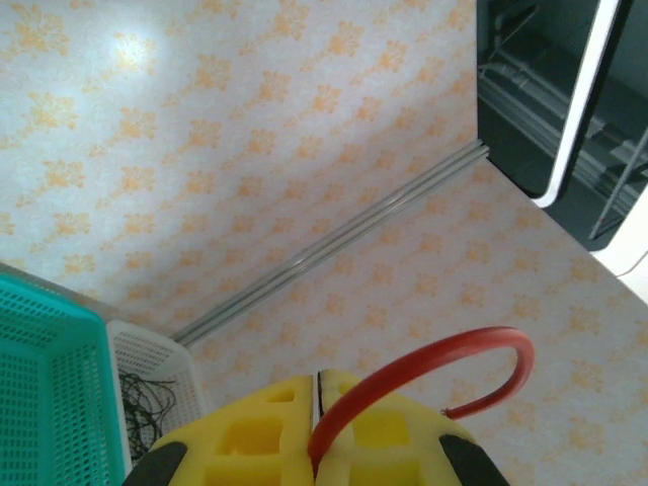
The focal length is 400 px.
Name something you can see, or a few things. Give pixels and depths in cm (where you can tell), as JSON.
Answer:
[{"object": "wall", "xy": [203, 152], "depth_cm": 60.8}, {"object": "thin red cable", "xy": [446, 354]}]

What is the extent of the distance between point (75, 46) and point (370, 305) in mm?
662

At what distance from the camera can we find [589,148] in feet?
8.794

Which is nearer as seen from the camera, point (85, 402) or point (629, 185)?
point (85, 402)

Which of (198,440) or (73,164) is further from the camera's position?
(73,164)

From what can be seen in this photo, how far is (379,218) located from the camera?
2.960 ft

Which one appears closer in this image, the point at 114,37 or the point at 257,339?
the point at 114,37

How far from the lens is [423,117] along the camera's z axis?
0.767 metres

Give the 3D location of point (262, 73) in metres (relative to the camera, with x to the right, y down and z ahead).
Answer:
(-0.079, -0.238, 0.555)

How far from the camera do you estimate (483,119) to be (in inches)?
140.82

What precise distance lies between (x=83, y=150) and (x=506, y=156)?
351.9 centimetres

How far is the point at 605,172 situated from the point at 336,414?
3.354 meters

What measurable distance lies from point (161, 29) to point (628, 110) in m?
3.073

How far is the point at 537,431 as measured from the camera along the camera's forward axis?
65.8 cm

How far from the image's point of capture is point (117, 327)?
754 millimetres

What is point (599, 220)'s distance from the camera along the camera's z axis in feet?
9.202

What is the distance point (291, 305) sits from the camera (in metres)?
0.912

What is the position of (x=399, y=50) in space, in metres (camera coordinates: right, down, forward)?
(0.127, -0.306, 0.625)
